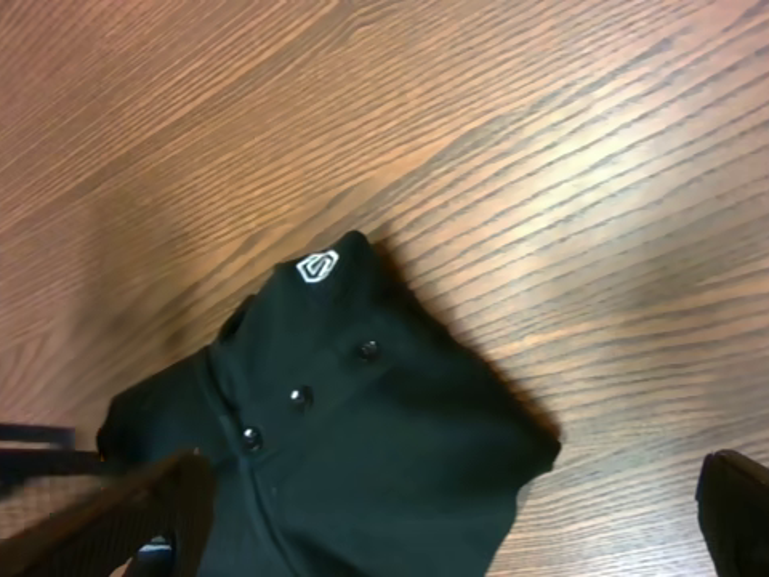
teleop check: sideways distance from claw to the black cloth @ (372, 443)?
A) 4 centimetres right
B) 4 centimetres left
B) 4 centimetres left

By how much should the gripper move forward to bring its tips level with the black cloth?
A) 7 centimetres
B) 4 centimetres
C) 14 centimetres
C) 14 centimetres

